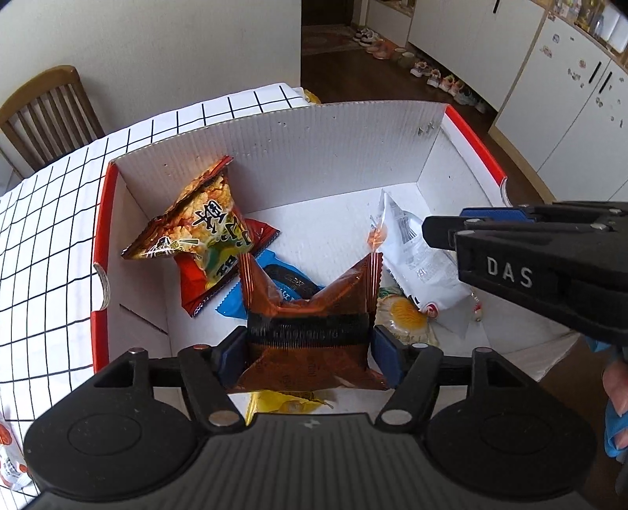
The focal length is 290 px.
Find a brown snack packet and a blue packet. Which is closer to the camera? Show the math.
Brown snack packet: pixel (304, 344), depth ≈ 11.8 cm
Blue packet: pixel (295, 285), depth ≈ 18.3 cm
Depths: 11.8 < 18.3
Answer: brown snack packet
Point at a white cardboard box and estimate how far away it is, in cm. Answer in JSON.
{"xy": [310, 172], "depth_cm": 22.6}
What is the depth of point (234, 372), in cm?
10.7
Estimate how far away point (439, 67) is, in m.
1.504
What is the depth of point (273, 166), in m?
0.209
